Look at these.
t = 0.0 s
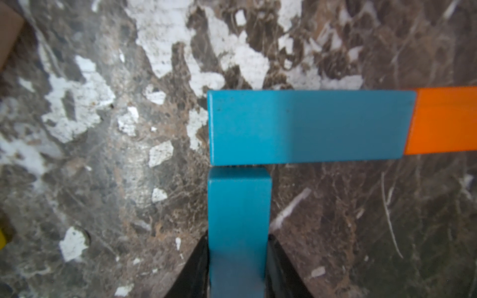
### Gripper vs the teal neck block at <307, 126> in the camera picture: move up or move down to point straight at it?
Up, toward the teal neck block at <307, 126>.

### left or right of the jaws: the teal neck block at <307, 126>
For the teal neck block at <307, 126>, it's right.

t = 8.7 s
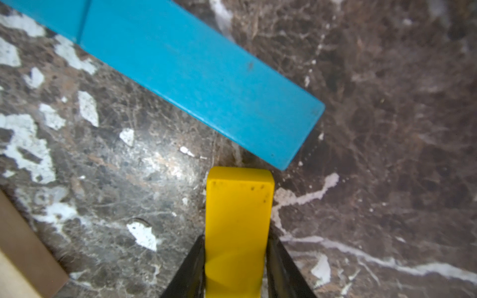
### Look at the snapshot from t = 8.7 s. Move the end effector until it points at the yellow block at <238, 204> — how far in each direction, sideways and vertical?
That's 0.0 inches to the right and 1.3 inches up.

